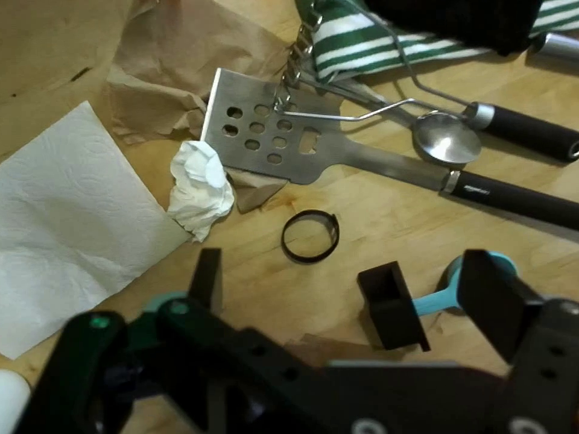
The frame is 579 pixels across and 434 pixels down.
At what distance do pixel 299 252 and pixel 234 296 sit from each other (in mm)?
90

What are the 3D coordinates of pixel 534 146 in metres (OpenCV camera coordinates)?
(0.229, -0.067, 0.436)

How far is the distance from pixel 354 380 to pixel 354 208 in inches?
15.09

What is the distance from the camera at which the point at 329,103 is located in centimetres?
42.6

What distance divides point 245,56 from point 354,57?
3.80 inches

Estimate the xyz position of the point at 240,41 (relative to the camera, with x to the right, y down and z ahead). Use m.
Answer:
(-0.044, -0.158, 0.397)

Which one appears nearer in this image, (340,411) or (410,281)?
(340,411)

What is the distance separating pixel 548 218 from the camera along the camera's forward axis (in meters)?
0.46

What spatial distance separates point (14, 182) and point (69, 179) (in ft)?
0.19

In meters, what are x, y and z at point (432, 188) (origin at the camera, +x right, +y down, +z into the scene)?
(0.145, -0.029, 0.466)

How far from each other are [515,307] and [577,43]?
0.38 m

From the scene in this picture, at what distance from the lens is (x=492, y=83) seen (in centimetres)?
43.4

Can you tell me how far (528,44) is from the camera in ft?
1.37

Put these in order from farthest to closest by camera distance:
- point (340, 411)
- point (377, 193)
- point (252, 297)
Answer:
point (252, 297) → point (377, 193) → point (340, 411)

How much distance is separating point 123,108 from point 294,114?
0.516 feet

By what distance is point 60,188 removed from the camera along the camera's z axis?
415 mm

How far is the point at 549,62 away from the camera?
1.415 feet

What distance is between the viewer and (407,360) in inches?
21.50

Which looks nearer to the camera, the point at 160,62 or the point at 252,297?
the point at 160,62

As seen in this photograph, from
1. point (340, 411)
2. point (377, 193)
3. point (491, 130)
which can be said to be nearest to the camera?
point (340, 411)

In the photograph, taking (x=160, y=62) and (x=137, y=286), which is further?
(x=137, y=286)

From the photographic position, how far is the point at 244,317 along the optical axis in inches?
19.90

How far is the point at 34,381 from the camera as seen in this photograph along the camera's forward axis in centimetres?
51.1
